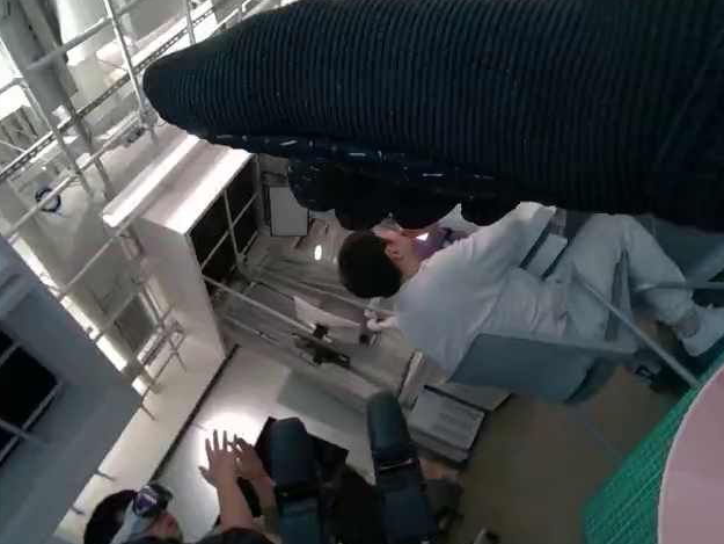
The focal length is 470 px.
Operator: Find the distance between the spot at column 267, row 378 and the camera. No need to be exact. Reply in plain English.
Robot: The spot at column 267, row 378 sits 4.3 meters from the camera.
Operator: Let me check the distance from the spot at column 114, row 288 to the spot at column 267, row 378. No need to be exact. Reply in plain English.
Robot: The real-world distance between the spot at column 114, row 288 and the spot at column 267, row 378 is approximately 1.7 meters.
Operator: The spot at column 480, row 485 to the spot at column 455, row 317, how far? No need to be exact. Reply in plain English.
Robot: The distance of the spot at column 480, row 485 from the spot at column 455, row 317 is about 2.5 meters.
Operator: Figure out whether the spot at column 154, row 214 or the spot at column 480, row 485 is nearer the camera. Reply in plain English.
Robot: Checking the spot at column 480, row 485 against the spot at column 154, row 214, the one with less depth is the spot at column 154, row 214.
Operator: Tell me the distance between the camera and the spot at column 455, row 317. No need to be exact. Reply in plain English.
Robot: Measured from the camera, the spot at column 455, row 317 is 1.3 meters away.
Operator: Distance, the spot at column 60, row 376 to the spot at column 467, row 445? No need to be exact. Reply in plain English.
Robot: The distance from the spot at column 60, row 376 to the spot at column 467, row 445 is 3.0 meters.
